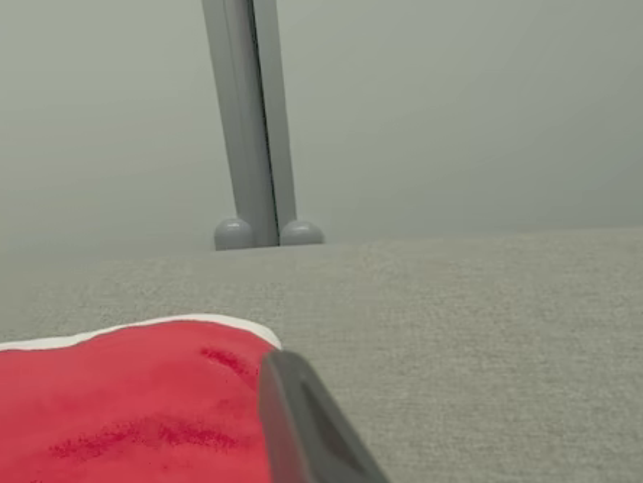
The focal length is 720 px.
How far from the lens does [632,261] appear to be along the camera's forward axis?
35.6cm

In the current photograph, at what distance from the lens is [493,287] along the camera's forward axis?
34.1 cm

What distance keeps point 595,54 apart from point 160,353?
0.50 m

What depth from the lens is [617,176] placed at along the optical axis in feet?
2.19

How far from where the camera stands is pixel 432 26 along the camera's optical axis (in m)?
0.62

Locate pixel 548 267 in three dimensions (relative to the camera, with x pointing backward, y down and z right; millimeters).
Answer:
(-356, 13, 95)

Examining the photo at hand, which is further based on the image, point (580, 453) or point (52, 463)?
point (580, 453)

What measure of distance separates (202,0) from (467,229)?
0.31 meters

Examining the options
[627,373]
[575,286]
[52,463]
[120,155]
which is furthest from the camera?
[120,155]

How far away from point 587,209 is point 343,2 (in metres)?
0.27

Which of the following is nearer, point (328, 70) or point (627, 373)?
point (627, 373)

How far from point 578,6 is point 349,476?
0.58 m

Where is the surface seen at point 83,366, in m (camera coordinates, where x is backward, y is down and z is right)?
(-0.220, 0.040, -0.075)

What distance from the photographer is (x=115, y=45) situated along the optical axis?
25.26 inches

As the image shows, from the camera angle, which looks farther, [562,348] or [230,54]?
[230,54]

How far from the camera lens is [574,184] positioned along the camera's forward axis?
2.212 ft

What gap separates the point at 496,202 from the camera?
2.248 ft

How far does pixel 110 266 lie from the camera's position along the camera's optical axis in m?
0.40

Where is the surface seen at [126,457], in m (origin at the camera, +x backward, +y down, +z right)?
(-0.187, 0.059, -0.052)

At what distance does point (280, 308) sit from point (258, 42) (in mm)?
359

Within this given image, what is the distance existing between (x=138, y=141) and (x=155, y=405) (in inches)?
20.62

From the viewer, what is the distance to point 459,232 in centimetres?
69.8

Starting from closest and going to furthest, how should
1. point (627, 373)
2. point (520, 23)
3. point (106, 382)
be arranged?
point (106, 382), point (627, 373), point (520, 23)
